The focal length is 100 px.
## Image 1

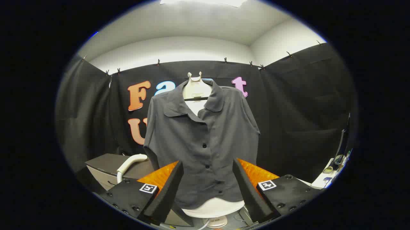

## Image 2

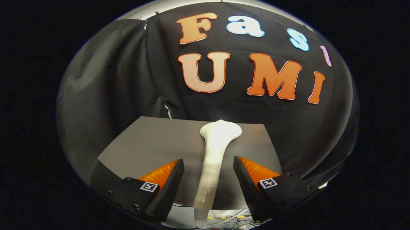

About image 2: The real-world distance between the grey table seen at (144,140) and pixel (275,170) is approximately 382 millimetres.
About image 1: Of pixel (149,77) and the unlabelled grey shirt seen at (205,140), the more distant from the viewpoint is pixel (149,77).
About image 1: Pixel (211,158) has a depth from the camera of 367 millimetres.
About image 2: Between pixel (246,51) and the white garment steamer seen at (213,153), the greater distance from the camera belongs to pixel (246,51).
